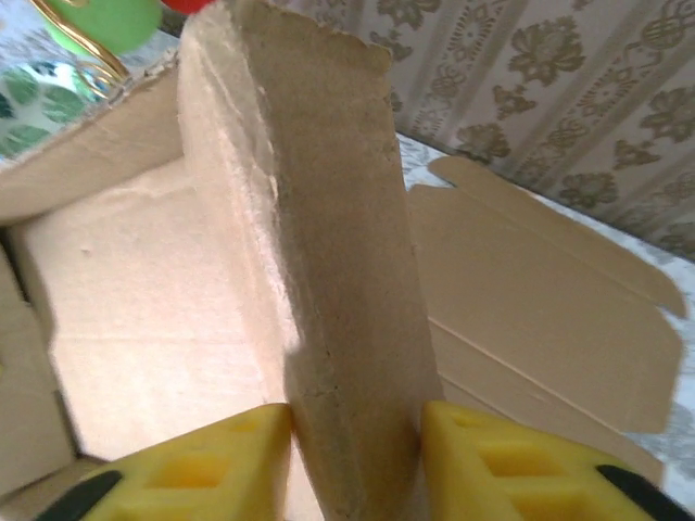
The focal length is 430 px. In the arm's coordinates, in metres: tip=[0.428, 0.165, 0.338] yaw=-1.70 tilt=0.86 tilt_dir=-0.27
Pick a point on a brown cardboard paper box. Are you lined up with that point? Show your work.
Brown cardboard paper box: pixel (293, 250)
Spot straight below the gripper: (356, 421)
Gap right in the picture ≈ -0.014 m
Gap up in the picture ≈ 0.025 m
Picture right, in the arm's axes = (cos(yaw), sin(yaw)) = (cos(-1.70), sin(-1.70)) = (-0.129, -0.992)
Picture up, in the arm's axes = (-sin(yaw), cos(yaw)) = (0.992, -0.129)
Move = gap right × picture right + gap up × picture up = -0.014 × (-0.129, -0.992) + 0.025 × (0.992, -0.129) = (0.027, 0.011) m
Goal = tip + move = (0.428, 0.165) + (0.027, 0.011) = (0.455, 0.176) m
Length of the move = √(0.027² + 0.011²) = 0.029 m
Lined up (within 0.02 m)? 0.029 ≥ 0.02, so no
